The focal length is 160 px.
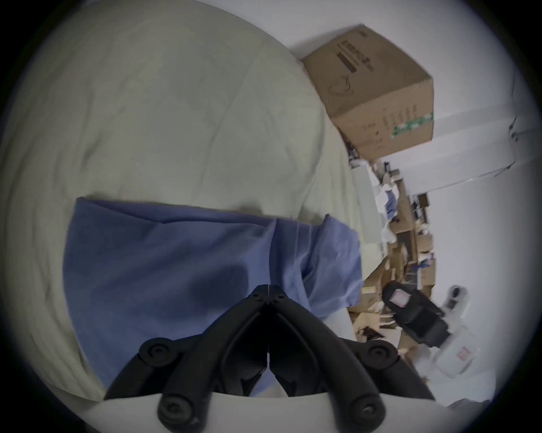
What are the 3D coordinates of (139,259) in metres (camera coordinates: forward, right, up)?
(0.089, -0.096, -0.031)

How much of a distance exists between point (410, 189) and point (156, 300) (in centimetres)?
294.9

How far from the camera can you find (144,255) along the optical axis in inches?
3.62

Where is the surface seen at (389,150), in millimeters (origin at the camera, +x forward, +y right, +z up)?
(726, 698, 390)

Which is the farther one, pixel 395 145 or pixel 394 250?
pixel 394 250

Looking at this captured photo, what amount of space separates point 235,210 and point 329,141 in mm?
407

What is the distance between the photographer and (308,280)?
0.18 m

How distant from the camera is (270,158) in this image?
22.3 cm

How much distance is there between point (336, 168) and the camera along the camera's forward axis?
1.330 ft

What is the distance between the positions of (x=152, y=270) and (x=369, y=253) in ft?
1.92

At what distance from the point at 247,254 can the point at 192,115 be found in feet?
0.55

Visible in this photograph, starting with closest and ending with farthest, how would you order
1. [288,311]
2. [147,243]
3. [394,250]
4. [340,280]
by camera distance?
[288,311]
[147,243]
[340,280]
[394,250]

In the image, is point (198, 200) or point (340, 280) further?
point (340, 280)

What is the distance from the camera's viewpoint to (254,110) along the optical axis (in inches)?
8.79

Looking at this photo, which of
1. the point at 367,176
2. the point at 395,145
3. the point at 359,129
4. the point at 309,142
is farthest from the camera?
the point at 395,145

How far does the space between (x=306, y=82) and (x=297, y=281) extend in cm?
73.3

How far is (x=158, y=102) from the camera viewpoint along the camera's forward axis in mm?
118

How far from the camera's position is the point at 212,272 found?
124mm

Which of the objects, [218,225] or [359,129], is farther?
[359,129]

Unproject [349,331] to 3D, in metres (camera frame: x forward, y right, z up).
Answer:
(0.272, 0.174, -0.255)

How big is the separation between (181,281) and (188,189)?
81 mm

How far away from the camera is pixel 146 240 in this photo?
9.6 cm

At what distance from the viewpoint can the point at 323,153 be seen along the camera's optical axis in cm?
36.5
